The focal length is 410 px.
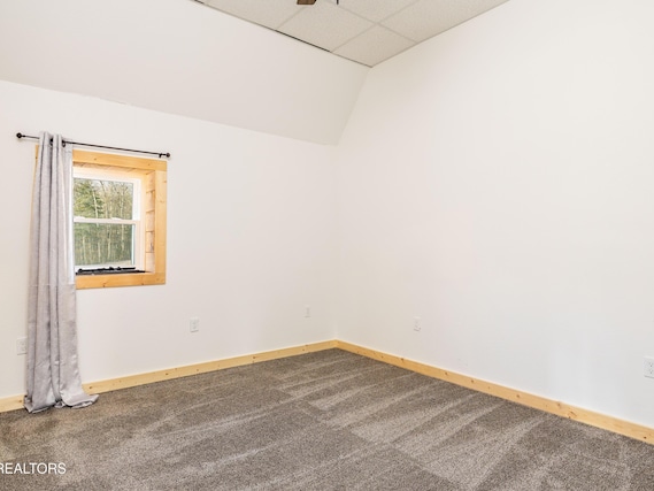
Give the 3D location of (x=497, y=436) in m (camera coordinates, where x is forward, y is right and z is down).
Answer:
(2.51, 1.05, 1.17)

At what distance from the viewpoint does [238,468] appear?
2158 mm

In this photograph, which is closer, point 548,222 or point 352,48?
point 548,222

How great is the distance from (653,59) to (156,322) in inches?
159

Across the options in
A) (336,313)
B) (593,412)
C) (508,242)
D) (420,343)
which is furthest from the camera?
(336,313)

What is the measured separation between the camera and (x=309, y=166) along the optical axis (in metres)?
4.62

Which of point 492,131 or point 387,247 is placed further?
point 387,247

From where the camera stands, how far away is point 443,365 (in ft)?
11.9

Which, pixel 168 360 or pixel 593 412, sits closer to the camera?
pixel 593 412

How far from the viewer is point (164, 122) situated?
3637 mm

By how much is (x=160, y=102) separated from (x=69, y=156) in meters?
0.88

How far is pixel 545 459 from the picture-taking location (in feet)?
7.35

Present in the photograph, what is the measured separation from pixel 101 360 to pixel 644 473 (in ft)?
12.0

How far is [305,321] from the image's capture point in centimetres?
458

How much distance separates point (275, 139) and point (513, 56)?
2.34m

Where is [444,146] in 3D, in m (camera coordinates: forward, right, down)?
(3.62, 1.04, -0.88)

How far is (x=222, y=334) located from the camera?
3.96 metres

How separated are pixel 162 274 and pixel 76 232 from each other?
2.59ft

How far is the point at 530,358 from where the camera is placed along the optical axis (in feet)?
9.87

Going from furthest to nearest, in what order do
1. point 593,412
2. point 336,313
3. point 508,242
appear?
point 336,313, point 508,242, point 593,412

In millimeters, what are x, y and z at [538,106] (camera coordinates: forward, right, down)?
(2970, 1540, -1013)

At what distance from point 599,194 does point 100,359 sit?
3.85m

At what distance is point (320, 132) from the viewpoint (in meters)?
4.58
